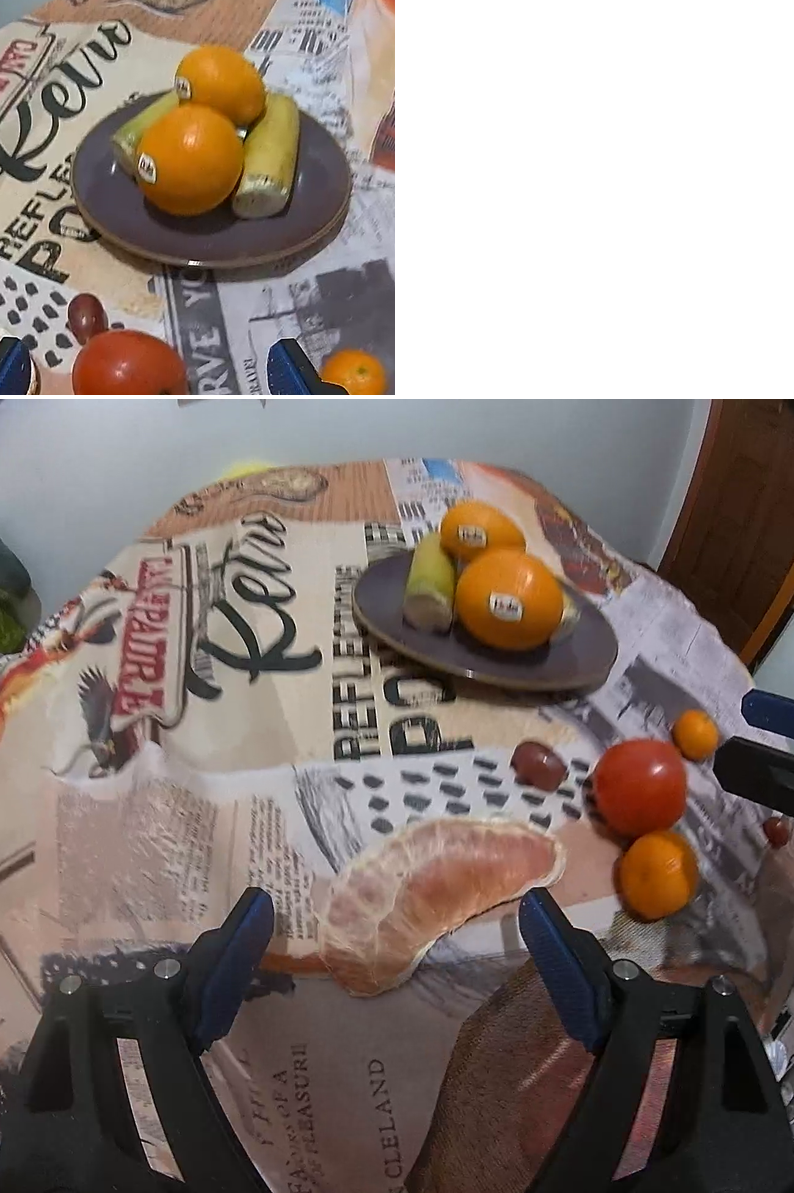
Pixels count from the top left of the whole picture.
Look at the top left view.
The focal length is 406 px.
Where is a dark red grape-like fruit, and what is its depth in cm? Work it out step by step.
Location: (87, 315)
Edge pixels: (67, 327), (103, 306)
Size in pixels = √((103 - 67)² + (327 - 306)²) = 42 px
Real size ≈ 2.2 cm
Depth = focal length · real size / size in pixels = 406 · 2.2 / 42 = 21.3 cm
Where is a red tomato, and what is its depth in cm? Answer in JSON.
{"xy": [129, 386], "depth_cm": 15.0}
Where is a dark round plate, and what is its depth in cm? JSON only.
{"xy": [315, 197], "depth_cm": 24.9}
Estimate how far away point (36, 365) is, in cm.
20.1
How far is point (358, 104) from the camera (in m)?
0.315
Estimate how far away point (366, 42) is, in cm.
37.5
